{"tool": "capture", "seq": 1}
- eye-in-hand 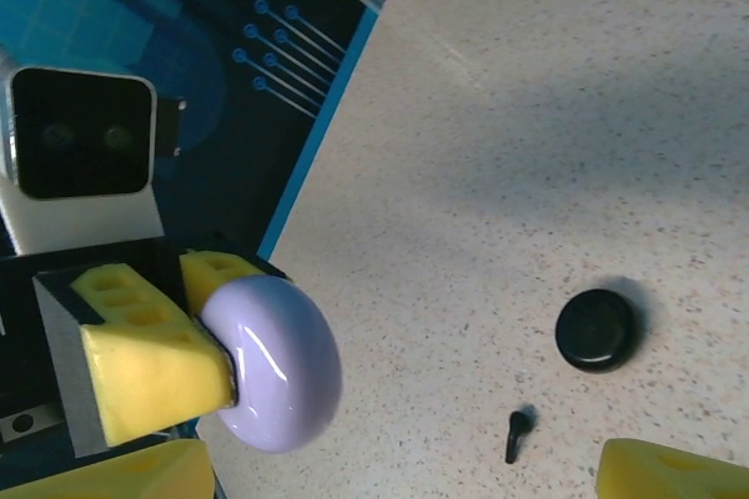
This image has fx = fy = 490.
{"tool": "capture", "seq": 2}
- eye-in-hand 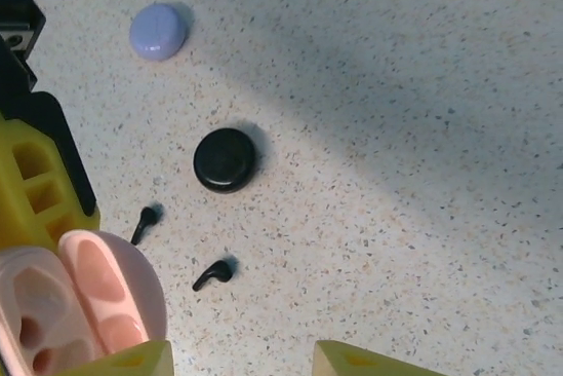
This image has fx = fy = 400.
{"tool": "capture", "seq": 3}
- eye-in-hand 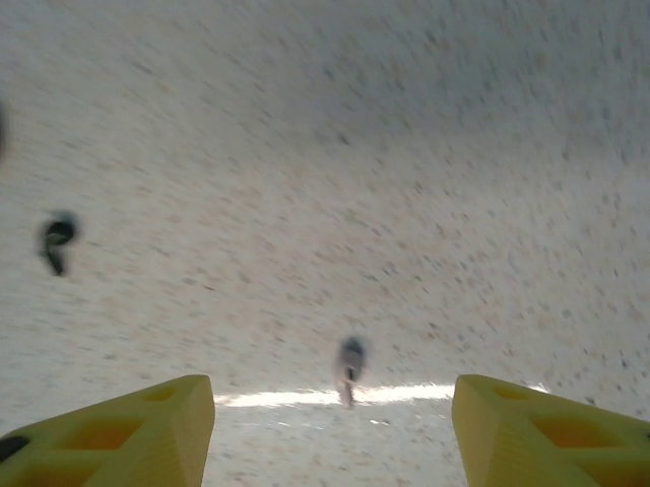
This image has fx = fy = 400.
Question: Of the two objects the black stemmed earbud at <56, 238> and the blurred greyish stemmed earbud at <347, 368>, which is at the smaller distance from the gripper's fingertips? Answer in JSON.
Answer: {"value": "blurred greyish stemmed earbud"}

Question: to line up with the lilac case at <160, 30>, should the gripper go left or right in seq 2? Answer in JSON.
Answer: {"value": "left"}

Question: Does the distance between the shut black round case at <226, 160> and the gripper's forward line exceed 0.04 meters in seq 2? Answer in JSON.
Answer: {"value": false}

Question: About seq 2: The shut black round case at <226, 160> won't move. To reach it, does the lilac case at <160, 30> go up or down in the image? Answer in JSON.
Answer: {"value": "down"}

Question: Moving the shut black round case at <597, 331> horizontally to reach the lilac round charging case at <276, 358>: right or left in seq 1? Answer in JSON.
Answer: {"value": "left"}

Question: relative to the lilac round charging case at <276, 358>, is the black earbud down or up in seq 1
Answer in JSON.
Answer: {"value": "down"}

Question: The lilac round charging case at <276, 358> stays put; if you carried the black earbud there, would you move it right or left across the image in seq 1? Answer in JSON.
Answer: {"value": "left"}

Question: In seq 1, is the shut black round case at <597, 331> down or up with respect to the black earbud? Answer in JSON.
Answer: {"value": "up"}

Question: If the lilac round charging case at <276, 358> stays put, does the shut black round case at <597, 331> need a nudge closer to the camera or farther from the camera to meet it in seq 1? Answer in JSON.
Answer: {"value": "closer"}

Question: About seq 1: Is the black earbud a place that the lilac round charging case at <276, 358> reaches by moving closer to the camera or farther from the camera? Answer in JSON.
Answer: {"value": "farther"}

